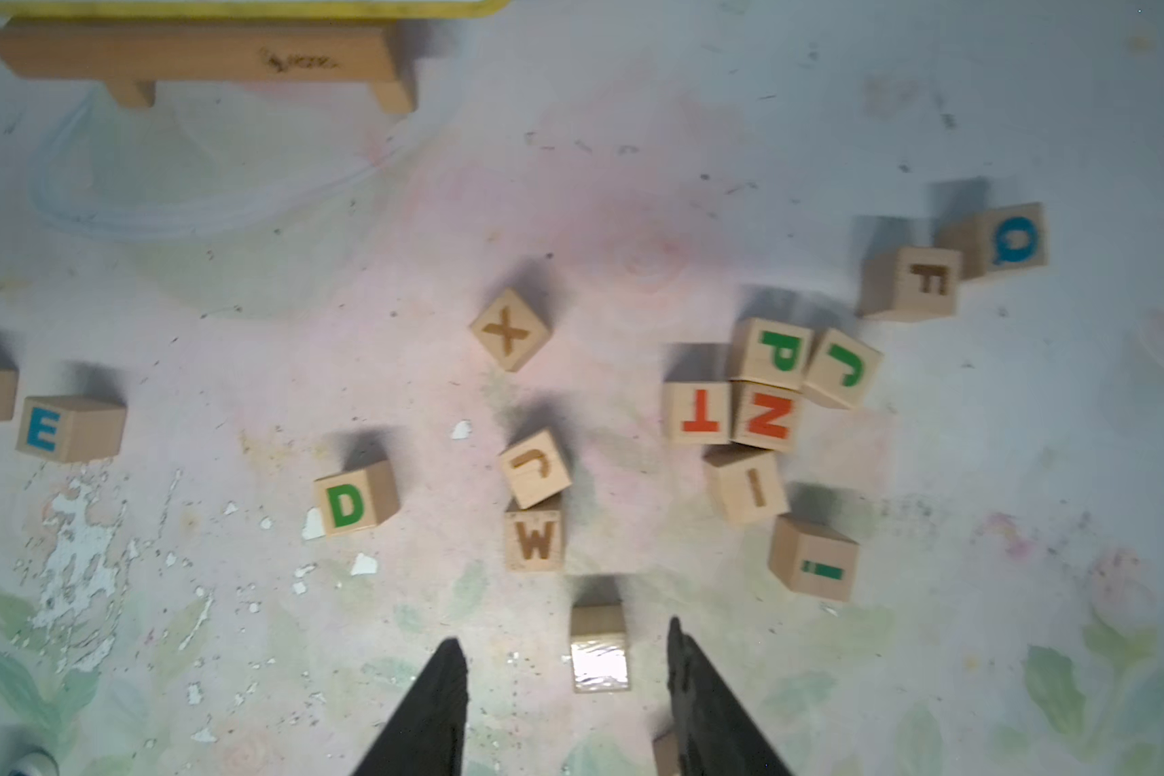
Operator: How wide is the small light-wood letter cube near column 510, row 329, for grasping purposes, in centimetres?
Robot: Maybe 3.2 centimetres.
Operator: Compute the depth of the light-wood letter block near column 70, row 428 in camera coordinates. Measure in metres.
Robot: 0.252 metres.
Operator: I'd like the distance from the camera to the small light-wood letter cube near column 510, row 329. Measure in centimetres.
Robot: Approximately 23.6 centimetres.
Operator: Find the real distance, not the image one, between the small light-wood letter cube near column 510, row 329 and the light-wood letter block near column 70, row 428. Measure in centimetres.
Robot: My estimate is 25.0 centimetres.
